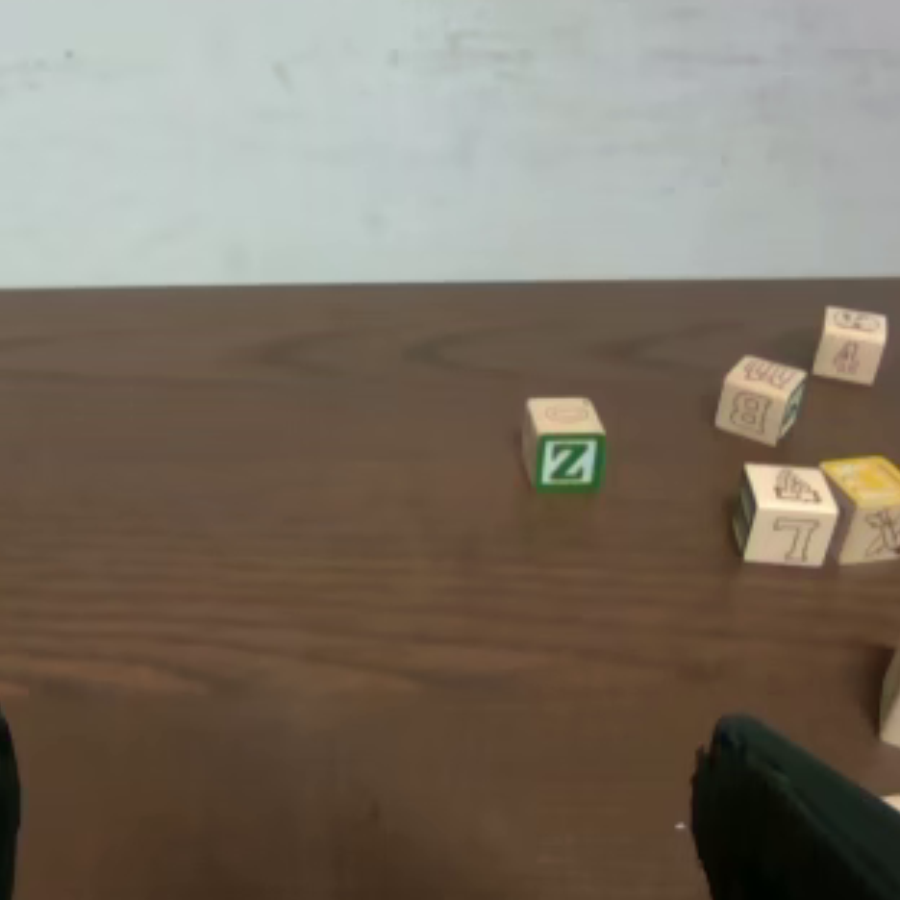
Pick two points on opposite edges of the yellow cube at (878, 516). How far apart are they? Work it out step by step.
Physical size ~ 4.1 cm
Edges: (868, 458), (887, 560)
Size in the image = sqrt((887 - 868)**2 + (560 - 458)**2) = 104 px
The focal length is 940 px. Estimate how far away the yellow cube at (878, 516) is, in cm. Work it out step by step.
Distance from the camera = focal length * physical size / size in the image = 940 * 4.1 / 104 = 37.1 cm
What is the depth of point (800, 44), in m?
0.54
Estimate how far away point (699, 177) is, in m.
0.58
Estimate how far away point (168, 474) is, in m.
0.42
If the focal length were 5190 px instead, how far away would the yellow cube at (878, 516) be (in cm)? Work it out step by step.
Distance from the camera = focal length * physical size / size in the image = 5190 * 4.1 / 104 = 204.6 cm
